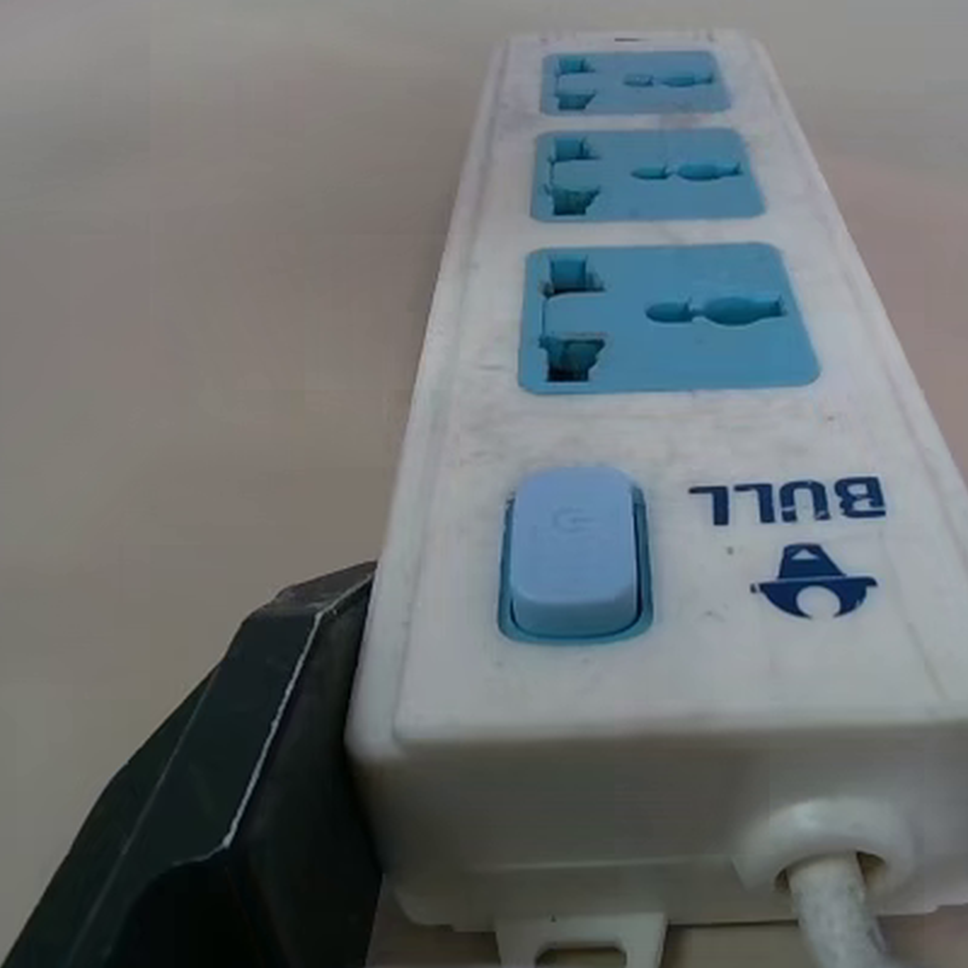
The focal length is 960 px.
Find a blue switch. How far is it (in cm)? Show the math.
Position in the image: (569, 550)
Edge pixels: (504, 554), (644, 554)
Size in the image = 644 − 504 = 140 px
True size ≈ 1.1 cm
Depth = focal length × true size / size in the image = 960 × 1.1 / 140 = 7.5 cm
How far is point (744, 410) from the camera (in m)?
0.097
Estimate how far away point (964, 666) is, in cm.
7.3
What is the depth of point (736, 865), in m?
0.079
